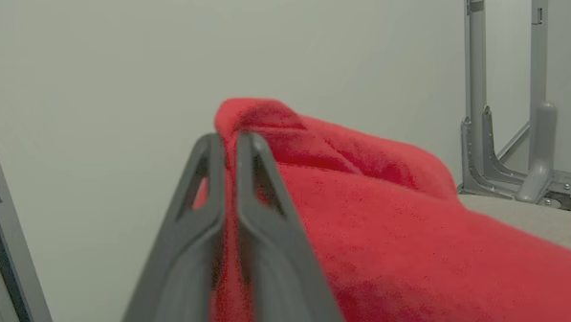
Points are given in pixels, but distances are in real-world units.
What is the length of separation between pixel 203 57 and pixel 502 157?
88.8cm

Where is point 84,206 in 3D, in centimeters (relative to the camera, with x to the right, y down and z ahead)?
(-21.7, 5.1, 49.7)

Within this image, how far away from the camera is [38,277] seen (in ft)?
1.572

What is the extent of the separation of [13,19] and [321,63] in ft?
1.457

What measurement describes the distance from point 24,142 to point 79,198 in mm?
87

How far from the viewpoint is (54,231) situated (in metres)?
0.479

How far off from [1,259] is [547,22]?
1.009m

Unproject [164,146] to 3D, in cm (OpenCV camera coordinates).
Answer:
(-14.4, -1.7, 55.4)

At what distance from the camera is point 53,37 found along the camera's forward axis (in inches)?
17.13

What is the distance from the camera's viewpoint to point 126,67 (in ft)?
1.630

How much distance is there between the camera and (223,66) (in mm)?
591

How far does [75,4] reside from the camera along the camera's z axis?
443mm

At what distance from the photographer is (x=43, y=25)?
16.78 inches

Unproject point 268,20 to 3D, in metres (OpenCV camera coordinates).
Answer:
(-0.023, -0.192, 0.631)

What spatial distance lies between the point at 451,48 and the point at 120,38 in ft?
2.466

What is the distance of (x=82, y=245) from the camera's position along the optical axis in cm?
50.5

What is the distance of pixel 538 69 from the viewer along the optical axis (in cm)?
97.6
